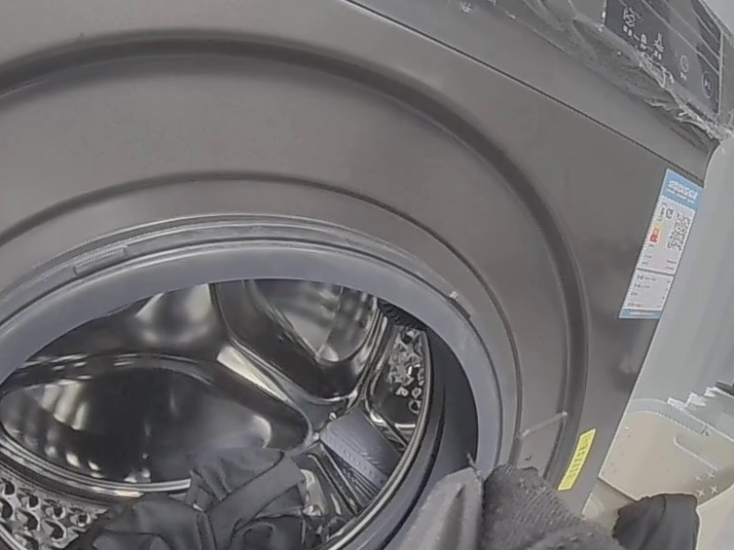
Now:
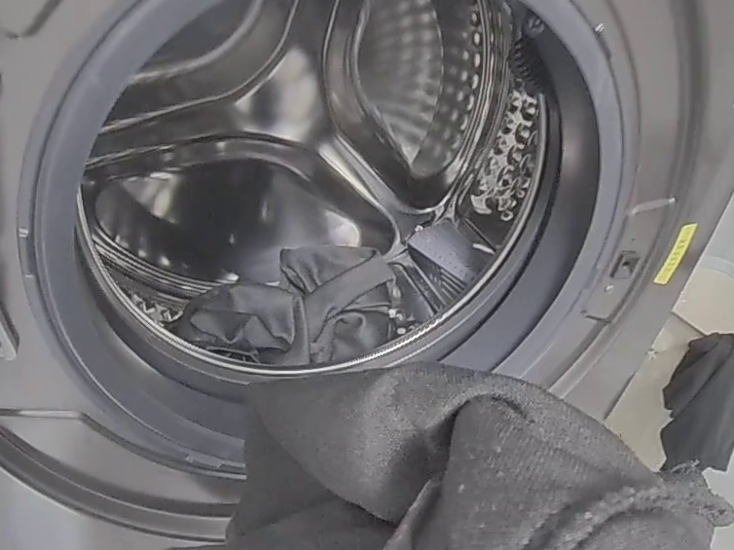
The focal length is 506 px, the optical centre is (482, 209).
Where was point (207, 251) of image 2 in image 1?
[119, 447]
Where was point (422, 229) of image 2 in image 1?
[334, 418]
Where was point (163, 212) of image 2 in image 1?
[66, 418]
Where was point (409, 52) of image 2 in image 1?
hidden
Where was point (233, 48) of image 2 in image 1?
hidden
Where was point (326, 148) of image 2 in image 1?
[224, 353]
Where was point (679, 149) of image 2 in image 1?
[565, 368]
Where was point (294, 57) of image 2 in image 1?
hidden
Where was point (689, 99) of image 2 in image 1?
[569, 323]
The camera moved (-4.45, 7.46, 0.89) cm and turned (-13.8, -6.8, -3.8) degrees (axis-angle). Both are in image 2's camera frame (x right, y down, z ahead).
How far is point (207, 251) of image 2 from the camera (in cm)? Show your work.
In image 1: (119, 447)
Lens distortion: too large to triangulate
Estimated depth ≈ 52.0 cm
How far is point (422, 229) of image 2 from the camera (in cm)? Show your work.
In image 1: (334, 418)
Lens distortion: too large to triangulate
Estimated depth ≈ 60.9 cm
